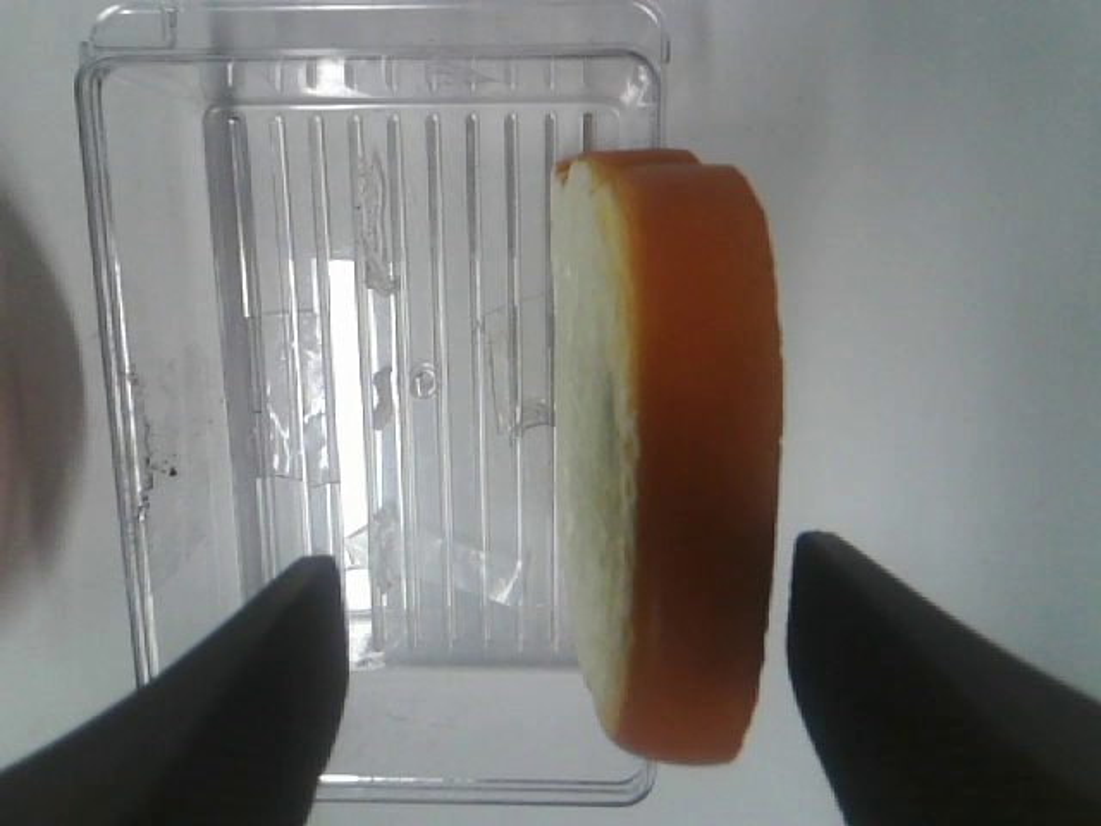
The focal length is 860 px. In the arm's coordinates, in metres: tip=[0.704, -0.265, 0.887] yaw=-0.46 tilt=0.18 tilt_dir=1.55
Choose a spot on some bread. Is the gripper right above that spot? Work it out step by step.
Bread: pixel (666, 327)
Where the gripper would land: (570, 444)
Offset right in the image ≈ 0.015 m
Offset up in the image ≈ 0.039 m
Image right, in the arm's axes = (cos(yaw), sin(yaw)) = (cos(-0.46), sin(-0.46)) = (0.896, -0.444)
Image up, in the arm's axes = (-sin(yaw), cos(yaw)) = (0.444, 0.896)
Move = offset right × image right + offset up × image up = 0.015 × (0.896, -0.444) + 0.039 × (0.444, 0.896) = (0.031, 0.028) m
Goal = tip + move = (0.704, -0.265) + (0.031, 0.028) = (0.735, -0.237) m
Distance to move = √(0.031² + 0.028²) = 0.042 m
Lined up (within 0.02 m)? 0.042 ≥ 0.02, so no
